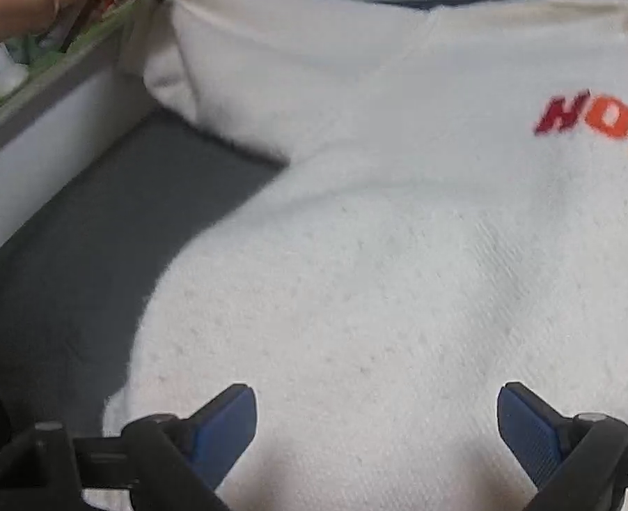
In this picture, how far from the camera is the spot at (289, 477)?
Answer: approx. 19.1 centimetres
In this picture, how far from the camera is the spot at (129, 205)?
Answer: approx. 54.3 centimetres
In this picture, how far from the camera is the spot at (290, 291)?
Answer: approx. 25.7 centimetres
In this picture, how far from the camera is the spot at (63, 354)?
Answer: approx. 40.6 centimetres
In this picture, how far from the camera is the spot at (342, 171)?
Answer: approx. 34.6 centimetres
